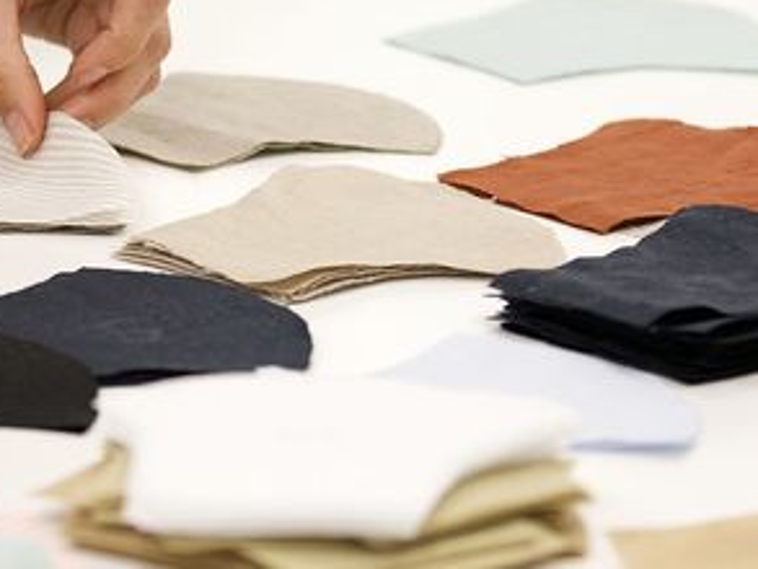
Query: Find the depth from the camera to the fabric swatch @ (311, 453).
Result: approx. 1.15m
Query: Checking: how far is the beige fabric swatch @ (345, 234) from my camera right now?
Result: approx. 1.41m
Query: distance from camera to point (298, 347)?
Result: approx. 1.30m
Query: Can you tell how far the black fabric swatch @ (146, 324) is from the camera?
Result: approx. 1.32m
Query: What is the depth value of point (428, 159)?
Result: approx. 1.54m
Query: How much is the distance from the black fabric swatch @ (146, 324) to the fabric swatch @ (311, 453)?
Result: approx. 0.18m
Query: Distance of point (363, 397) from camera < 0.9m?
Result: no
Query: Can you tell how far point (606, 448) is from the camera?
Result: approx. 1.23m
